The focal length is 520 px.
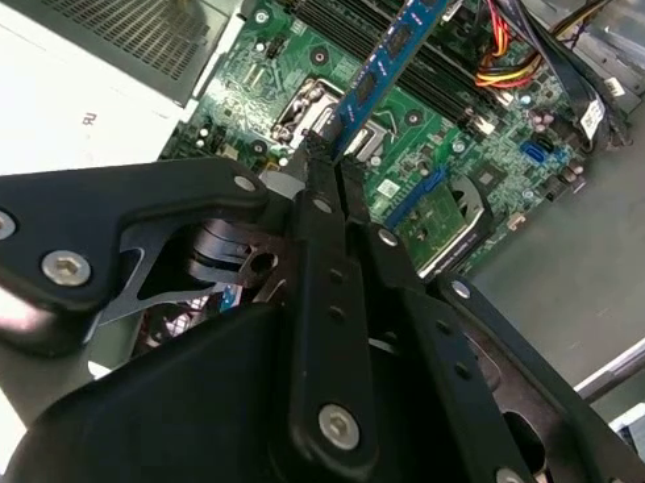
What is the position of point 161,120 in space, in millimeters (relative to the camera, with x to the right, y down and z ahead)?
(-61, -46, 193)

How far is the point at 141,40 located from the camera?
212 mm

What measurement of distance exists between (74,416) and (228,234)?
58 mm

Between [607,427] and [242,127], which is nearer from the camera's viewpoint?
[607,427]

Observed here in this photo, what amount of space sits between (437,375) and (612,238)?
0.29 m

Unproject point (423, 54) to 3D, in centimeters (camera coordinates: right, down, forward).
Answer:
(6.2, -11.5, 31.9)

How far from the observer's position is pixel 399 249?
12.6 cm

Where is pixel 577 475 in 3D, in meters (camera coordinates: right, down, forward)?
(0.041, 0.038, 0.089)

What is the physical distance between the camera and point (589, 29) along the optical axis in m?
0.28

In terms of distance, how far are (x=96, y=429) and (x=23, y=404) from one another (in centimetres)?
1.4

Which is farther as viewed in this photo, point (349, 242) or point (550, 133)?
point (550, 133)

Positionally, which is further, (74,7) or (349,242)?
(74,7)

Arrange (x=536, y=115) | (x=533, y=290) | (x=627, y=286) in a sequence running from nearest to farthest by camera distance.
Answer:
(x=627, y=286) < (x=536, y=115) < (x=533, y=290)

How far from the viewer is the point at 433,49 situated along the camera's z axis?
1.028 ft

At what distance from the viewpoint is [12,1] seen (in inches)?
6.65

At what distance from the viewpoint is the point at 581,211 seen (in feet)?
1.17

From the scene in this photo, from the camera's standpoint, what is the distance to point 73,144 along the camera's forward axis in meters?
0.20

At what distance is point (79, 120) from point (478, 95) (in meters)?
0.24

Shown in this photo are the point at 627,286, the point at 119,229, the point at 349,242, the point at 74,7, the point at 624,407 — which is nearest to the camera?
the point at 119,229

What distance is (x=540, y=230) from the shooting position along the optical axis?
0.38 metres

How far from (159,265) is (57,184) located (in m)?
0.03

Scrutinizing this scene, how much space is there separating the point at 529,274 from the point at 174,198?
0.33 meters

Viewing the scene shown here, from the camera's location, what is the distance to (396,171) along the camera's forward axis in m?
0.37
